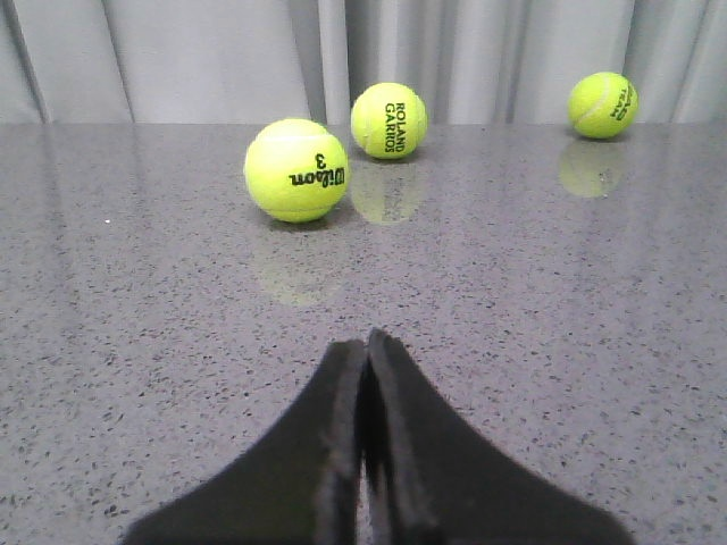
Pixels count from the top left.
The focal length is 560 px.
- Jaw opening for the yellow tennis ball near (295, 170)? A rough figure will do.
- Approximately 7 cm
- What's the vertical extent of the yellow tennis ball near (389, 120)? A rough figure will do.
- Approximately 6 cm
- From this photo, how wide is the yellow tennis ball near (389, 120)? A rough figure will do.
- Approximately 7 cm
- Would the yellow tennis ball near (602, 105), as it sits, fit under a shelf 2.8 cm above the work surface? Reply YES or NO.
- NO
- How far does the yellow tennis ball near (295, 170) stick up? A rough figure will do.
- Approximately 6 cm
